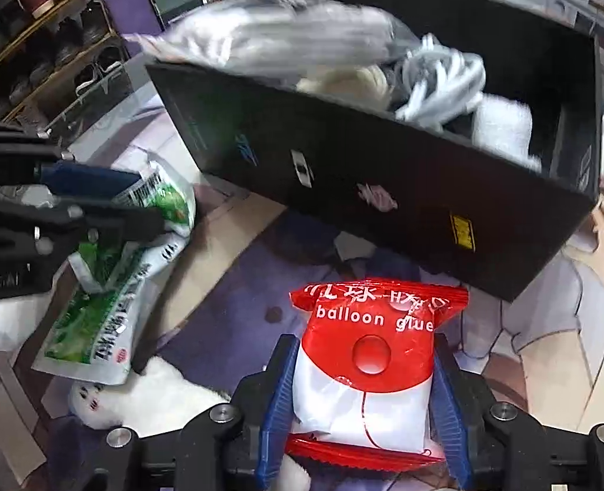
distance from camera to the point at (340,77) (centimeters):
18.1
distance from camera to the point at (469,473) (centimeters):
5.7
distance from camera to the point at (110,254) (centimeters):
15.9
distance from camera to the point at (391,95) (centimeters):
17.7
